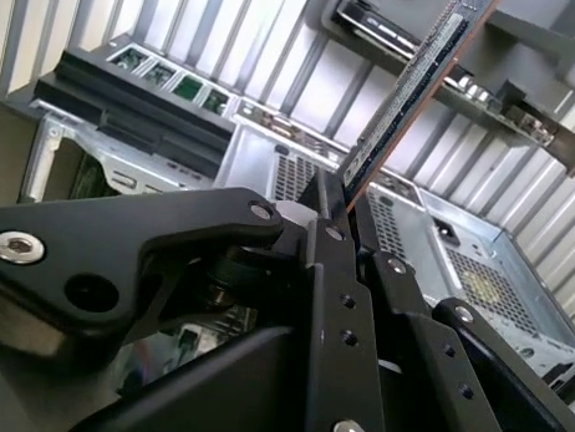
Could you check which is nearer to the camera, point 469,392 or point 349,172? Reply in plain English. Measured from the camera, the closer of point 469,392 and point 349,172 is point 469,392.
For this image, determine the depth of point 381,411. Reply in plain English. The picture puts point 381,411 at a depth of 70 mm.
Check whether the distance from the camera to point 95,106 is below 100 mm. No.
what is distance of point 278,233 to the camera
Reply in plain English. Relative to the camera, point 278,233 sits at a depth of 108 mm.
